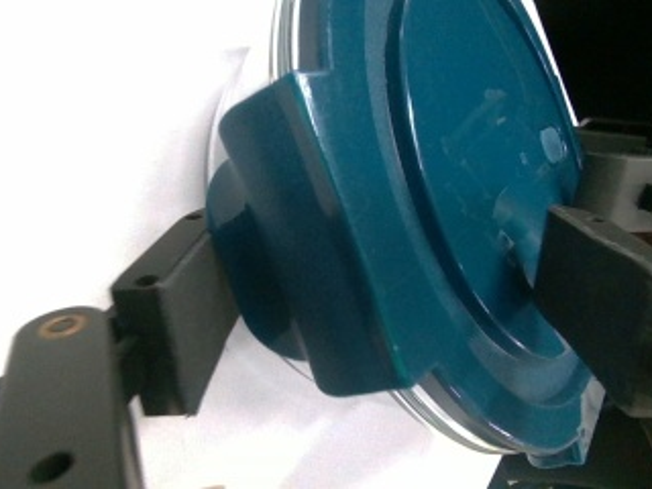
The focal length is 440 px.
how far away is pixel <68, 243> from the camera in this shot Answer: Pixel <68, 243> sits about 4.0 inches away.
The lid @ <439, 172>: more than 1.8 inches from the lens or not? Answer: yes
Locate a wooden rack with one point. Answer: I can't find the wooden rack in this picture.
